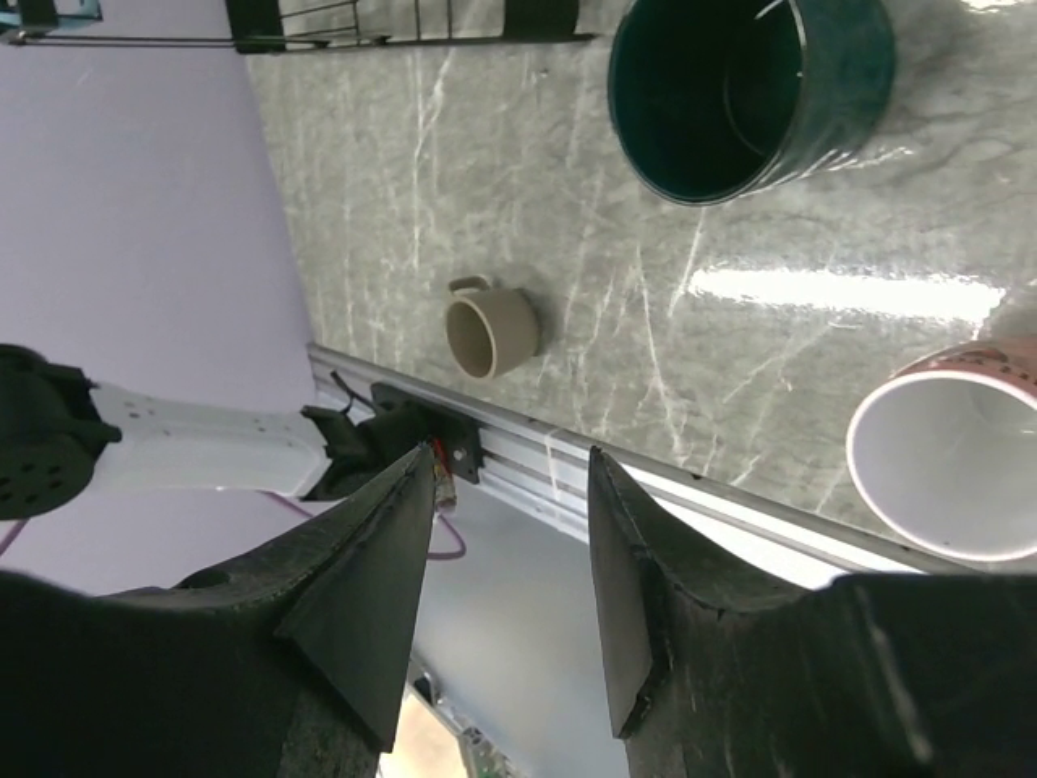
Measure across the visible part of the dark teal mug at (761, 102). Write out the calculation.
Physical size ≈ 11.4 cm
Opposite edges: (610, 102), (887, 102)
Size in pixels = 887 − 610 = 277 px
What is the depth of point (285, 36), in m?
0.59
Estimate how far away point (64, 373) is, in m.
0.40
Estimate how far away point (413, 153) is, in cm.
54.2
